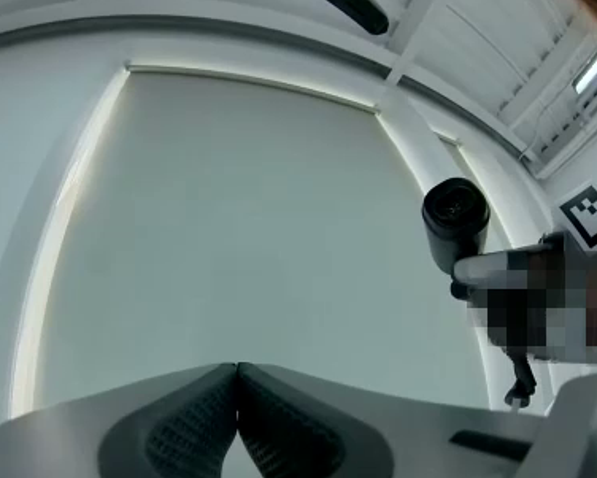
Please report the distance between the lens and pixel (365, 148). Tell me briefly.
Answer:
126.6 centimetres.
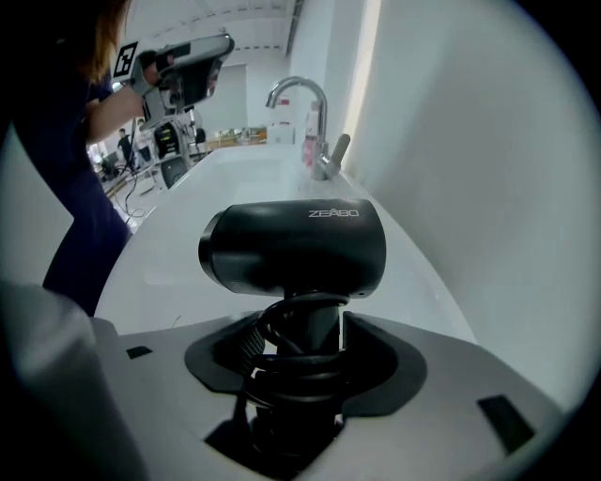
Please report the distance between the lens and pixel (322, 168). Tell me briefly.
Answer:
36.4 centimetres.
